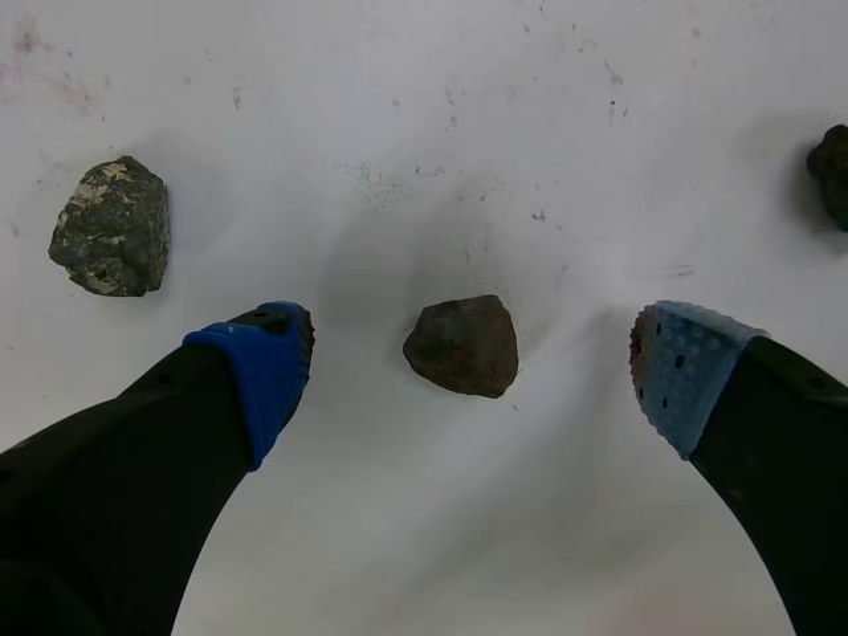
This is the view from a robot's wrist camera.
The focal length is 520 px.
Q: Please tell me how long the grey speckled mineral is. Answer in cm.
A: 2.9
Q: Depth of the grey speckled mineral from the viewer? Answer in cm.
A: 9.8
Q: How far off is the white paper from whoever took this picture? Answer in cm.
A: 10.6
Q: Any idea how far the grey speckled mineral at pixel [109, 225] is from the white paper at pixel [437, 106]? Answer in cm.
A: 6.8
